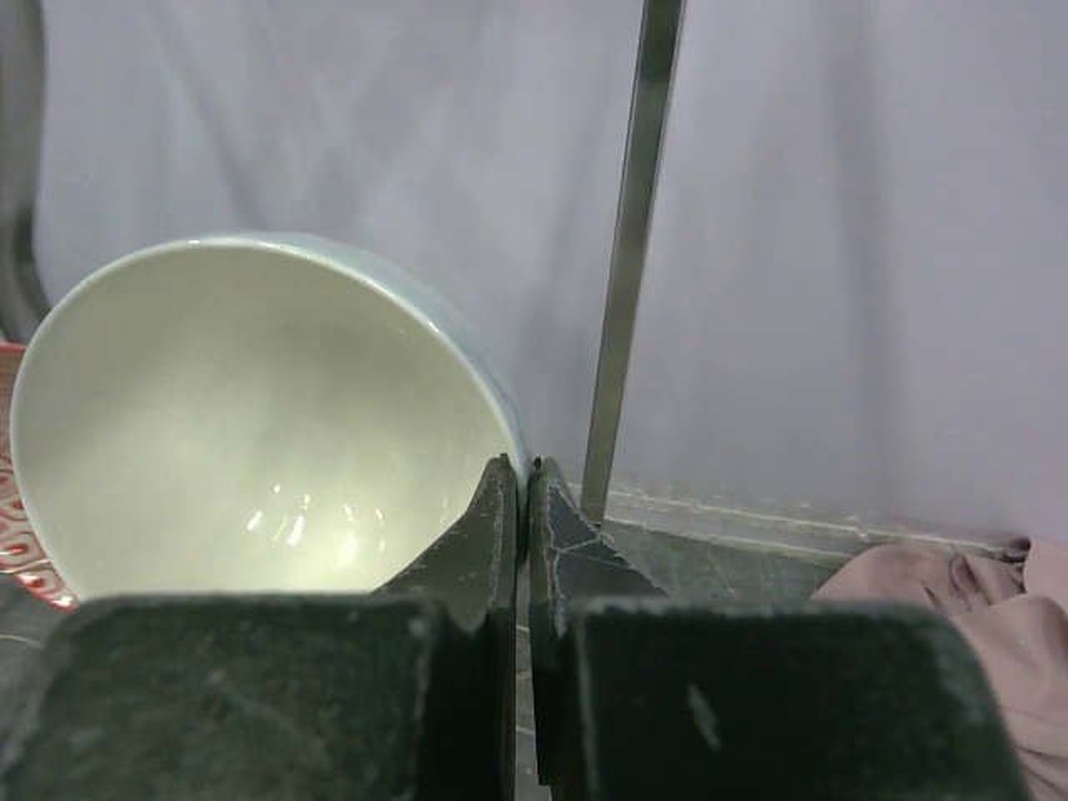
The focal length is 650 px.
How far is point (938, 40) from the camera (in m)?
0.212
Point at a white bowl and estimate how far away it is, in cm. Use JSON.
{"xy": [251, 413], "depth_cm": 16.3}
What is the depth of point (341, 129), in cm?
27.0
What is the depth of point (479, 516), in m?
0.105
